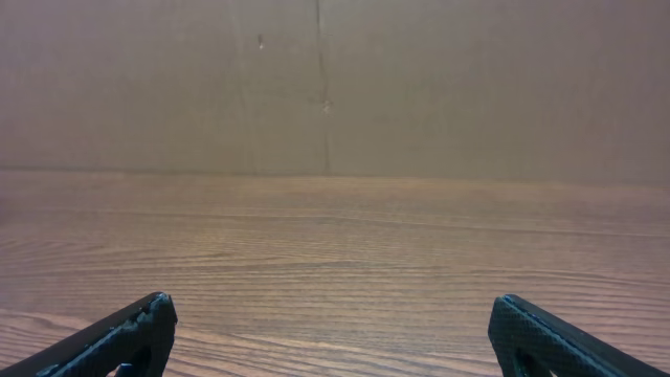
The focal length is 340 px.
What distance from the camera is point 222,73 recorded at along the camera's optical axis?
0.592 m

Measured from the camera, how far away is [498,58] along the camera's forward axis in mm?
517

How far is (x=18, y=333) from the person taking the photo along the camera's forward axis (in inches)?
13.11

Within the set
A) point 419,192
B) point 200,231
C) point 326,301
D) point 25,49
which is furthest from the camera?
point 25,49

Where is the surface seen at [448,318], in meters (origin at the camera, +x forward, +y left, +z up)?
(0.326, -0.112, -0.127)

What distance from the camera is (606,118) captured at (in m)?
0.532

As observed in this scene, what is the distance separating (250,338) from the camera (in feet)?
1.034

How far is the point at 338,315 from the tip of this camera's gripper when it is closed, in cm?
25.8

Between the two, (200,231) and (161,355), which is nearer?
(161,355)

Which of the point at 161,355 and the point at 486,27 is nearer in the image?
the point at 161,355

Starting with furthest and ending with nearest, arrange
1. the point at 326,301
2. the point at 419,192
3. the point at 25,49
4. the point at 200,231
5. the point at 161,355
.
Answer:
the point at 25,49 → the point at 419,192 → the point at 200,231 → the point at 326,301 → the point at 161,355

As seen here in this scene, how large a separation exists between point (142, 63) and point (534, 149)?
0.701 meters

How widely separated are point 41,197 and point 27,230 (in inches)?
5.55

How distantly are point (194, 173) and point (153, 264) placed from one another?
0.305m

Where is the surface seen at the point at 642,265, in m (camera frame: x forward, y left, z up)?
(0.379, -0.350, -0.088)

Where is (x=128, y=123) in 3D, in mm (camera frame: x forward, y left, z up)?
(667, 403, 127)

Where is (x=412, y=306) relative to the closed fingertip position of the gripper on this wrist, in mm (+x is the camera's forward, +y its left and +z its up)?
(247, -82, -86)

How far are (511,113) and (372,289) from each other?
1.266ft

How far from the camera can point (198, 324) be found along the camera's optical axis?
0.334 m

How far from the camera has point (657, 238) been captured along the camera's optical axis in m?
0.424

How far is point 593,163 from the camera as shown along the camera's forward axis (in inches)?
22.22

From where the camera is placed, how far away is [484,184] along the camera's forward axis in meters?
0.582

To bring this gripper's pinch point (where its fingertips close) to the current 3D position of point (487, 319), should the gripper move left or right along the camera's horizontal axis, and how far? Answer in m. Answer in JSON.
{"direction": "right", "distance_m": 0.148}

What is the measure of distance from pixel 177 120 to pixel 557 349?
2.270 ft

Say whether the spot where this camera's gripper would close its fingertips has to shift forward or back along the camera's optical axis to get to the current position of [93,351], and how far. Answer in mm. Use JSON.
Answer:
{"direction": "back", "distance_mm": 31}

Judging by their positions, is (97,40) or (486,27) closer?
(486,27)
